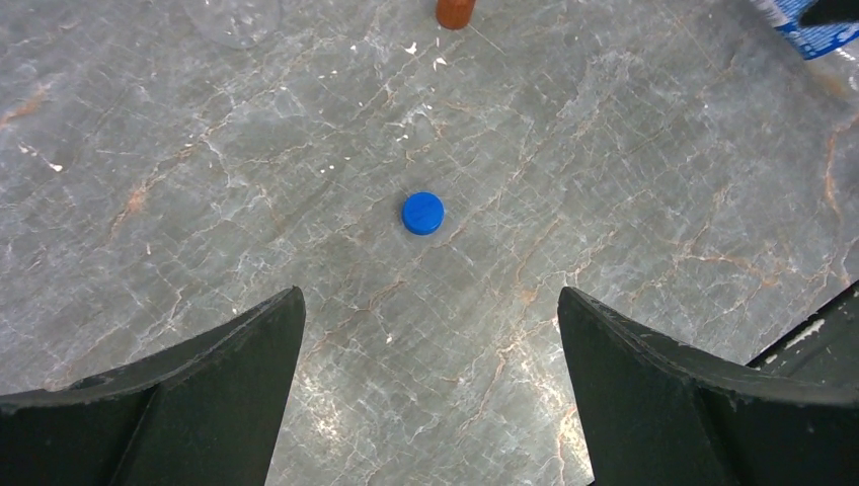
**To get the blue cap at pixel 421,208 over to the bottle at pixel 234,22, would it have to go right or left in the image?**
Left.

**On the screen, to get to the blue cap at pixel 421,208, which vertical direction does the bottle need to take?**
Down.

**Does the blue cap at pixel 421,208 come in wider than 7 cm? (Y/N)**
N.

